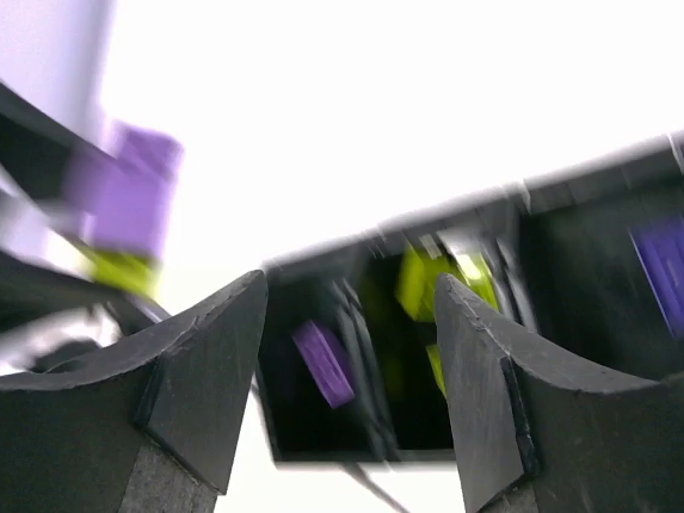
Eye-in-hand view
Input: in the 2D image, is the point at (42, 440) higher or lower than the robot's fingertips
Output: Lower.
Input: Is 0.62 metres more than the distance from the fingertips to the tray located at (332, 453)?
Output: yes
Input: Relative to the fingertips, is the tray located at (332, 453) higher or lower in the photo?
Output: Lower.
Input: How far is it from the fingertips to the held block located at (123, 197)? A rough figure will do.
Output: 0.10 metres.
